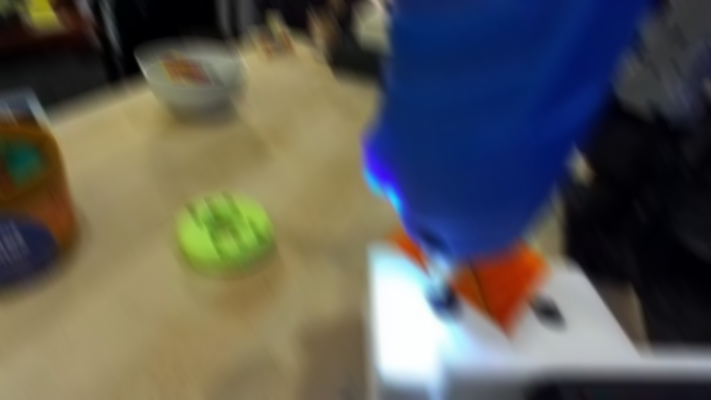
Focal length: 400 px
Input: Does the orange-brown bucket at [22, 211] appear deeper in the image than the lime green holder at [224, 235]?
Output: no
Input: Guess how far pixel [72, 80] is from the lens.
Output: 2851 millimetres
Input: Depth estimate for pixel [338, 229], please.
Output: 438 millimetres
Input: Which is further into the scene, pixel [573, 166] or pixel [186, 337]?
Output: pixel [573, 166]
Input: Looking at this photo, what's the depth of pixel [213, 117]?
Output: 626 millimetres
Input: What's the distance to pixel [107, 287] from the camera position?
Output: 347 millimetres
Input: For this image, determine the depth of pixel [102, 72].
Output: 3014 millimetres
